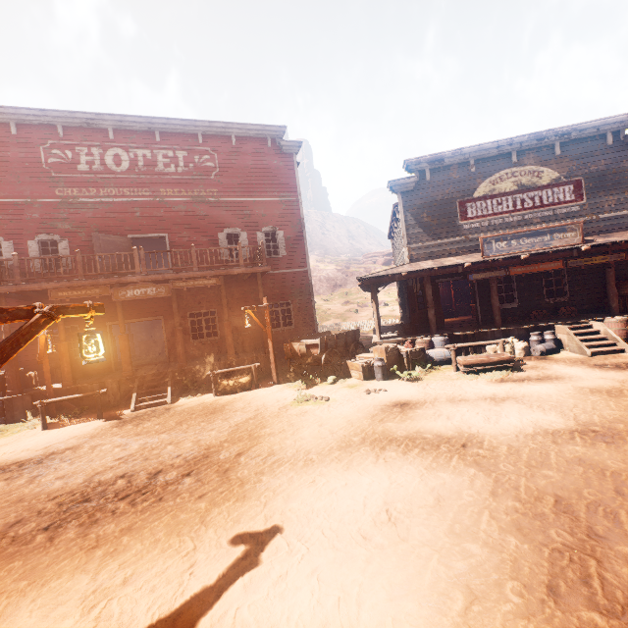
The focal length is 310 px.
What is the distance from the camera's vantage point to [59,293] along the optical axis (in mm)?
11367

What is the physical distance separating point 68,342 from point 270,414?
884 centimetres

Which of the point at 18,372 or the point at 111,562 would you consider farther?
the point at 18,372

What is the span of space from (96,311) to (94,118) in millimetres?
15794

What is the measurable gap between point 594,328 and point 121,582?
14968 mm

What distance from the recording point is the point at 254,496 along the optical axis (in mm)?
4727

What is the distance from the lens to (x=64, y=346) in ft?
38.5

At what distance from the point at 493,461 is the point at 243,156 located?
17386 mm

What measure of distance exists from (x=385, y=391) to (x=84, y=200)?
1558 centimetres

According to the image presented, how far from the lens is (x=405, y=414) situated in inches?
287

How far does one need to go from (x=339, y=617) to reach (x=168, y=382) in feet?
35.4

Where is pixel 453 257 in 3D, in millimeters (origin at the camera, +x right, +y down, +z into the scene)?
(6328, -2554, 14211)

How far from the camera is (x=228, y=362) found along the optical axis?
13.5 m

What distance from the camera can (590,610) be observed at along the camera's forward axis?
2.50 m

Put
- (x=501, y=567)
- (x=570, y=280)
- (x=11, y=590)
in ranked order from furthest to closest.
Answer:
(x=570, y=280) → (x=11, y=590) → (x=501, y=567)

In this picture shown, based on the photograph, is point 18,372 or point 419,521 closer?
point 419,521

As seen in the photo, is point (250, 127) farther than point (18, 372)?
Yes

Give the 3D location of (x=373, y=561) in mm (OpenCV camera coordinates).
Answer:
(615, 2566, 3252)

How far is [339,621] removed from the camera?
2.67 m

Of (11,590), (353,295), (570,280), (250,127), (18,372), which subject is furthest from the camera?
(353,295)

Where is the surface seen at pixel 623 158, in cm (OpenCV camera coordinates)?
(1281, -644, 1299)

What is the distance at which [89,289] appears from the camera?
460 inches

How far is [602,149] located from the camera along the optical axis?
13.1 metres
